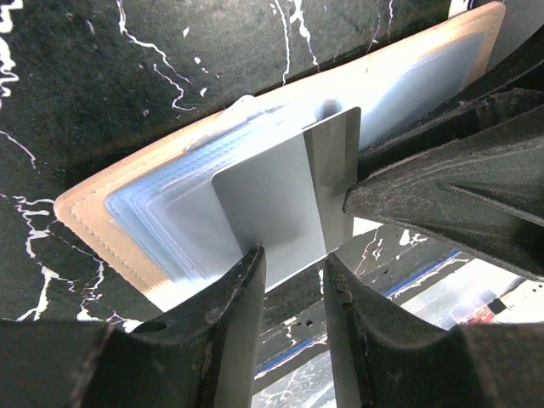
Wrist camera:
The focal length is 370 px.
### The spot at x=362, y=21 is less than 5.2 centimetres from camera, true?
No

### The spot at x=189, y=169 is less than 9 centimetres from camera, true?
No

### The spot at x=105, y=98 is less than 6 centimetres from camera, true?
No

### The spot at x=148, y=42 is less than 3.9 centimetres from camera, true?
No

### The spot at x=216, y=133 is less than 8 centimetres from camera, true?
No

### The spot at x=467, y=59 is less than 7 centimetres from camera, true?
No

